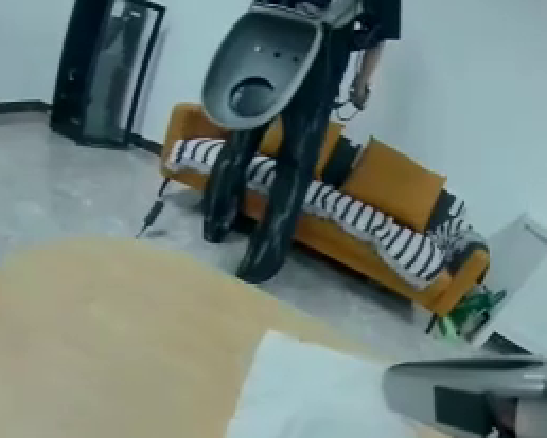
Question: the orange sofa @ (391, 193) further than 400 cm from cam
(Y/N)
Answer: N

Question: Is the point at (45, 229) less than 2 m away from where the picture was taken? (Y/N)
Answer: Y

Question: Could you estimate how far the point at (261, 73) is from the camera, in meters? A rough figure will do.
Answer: about 1.08 m

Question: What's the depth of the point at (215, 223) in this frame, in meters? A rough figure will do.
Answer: about 1.51 m

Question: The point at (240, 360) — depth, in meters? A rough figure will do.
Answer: about 0.39 m

